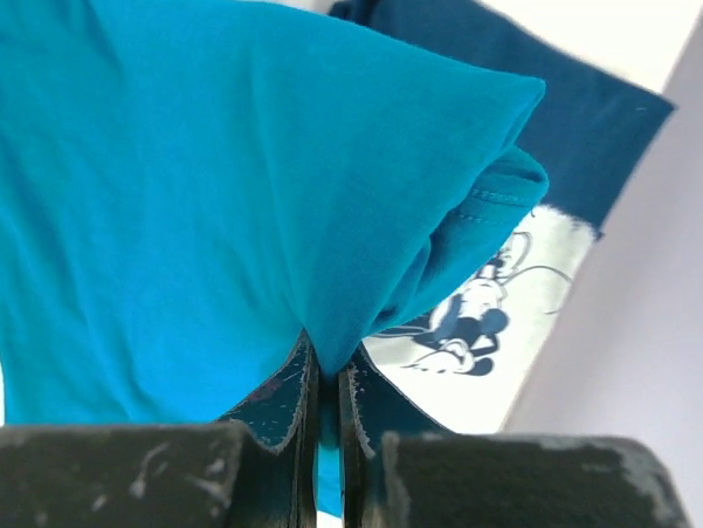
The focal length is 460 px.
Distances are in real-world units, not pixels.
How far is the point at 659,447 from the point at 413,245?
337 millimetres

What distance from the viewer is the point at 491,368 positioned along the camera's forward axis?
33.7 centimetres

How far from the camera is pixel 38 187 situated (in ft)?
0.638

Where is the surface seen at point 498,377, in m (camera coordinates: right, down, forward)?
(0.113, 0.087, 0.352)

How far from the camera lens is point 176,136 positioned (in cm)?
18.4

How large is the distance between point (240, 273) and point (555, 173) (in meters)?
0.217

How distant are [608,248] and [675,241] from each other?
0.155 ft

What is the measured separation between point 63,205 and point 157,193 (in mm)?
44

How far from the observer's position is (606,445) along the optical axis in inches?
1.32

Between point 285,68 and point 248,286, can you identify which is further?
point 248,286

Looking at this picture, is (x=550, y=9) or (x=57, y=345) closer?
(x=57, y=345)

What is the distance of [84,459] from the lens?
0.031m

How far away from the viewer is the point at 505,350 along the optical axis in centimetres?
33.7

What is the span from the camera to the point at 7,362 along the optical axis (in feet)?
0.697

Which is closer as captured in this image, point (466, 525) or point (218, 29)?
point (466, 525)

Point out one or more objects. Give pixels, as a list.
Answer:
- navy t-shirt (519, 82)

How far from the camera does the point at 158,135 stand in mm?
186

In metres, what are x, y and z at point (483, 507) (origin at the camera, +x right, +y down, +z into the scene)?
(0.009, 0.016, 0.030)
